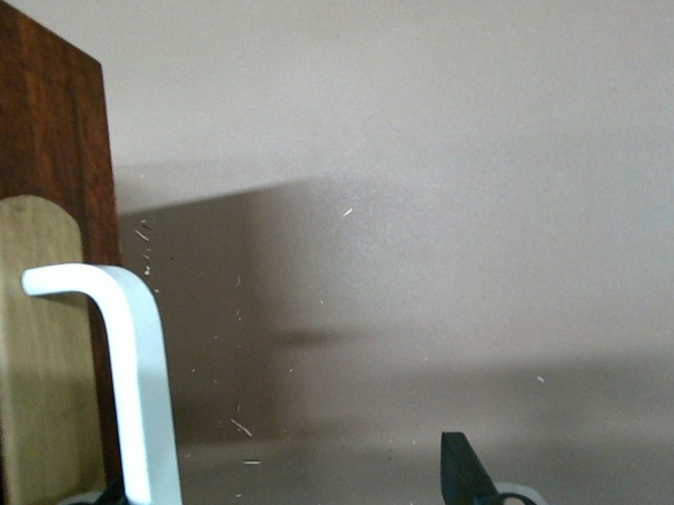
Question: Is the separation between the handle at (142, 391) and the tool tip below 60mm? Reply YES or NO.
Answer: NO.

